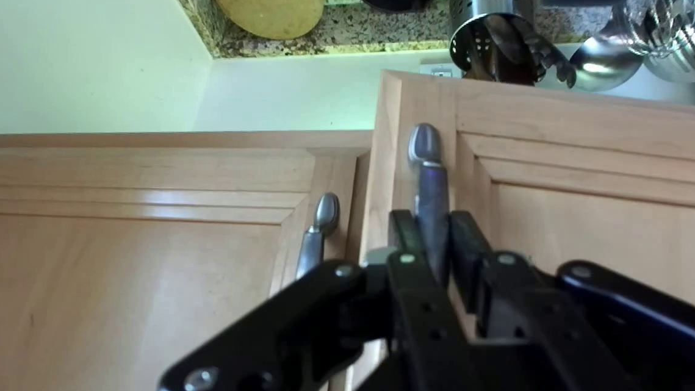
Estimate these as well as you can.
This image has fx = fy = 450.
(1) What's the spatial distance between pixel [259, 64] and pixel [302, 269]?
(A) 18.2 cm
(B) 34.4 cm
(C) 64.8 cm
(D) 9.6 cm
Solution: C
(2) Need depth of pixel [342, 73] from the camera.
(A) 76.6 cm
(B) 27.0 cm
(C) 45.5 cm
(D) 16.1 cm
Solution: A
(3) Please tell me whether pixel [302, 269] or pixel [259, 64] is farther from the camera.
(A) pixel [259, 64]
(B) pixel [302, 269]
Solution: A
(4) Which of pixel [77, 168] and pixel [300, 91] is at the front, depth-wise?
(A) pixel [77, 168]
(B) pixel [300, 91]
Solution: A
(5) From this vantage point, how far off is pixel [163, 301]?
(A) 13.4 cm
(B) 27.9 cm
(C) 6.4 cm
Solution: B
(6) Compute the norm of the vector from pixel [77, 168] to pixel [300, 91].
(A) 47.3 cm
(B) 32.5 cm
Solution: A
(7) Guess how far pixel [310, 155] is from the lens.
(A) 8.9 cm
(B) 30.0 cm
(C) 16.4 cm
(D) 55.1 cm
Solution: B
